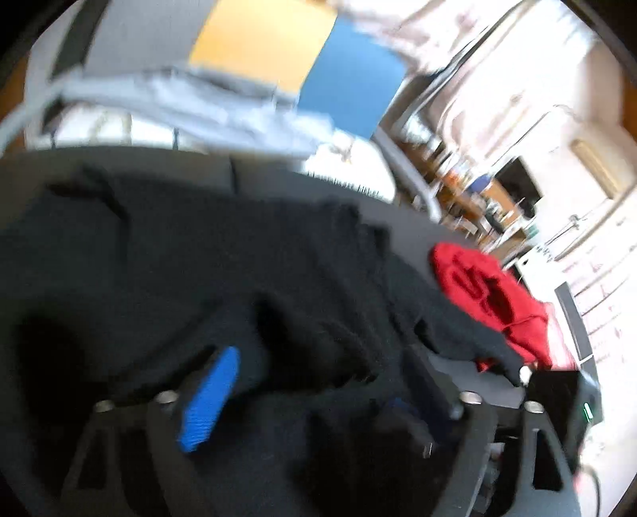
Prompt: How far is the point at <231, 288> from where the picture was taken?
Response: I'd say 17.2 centimeters.

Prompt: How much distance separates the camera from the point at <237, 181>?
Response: The point at <237, 181> sits about 27.9 centimeters away.

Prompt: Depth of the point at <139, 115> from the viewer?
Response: 35.1 centimeters or so.

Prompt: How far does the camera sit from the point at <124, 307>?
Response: It's about 12.2 centimeters away.

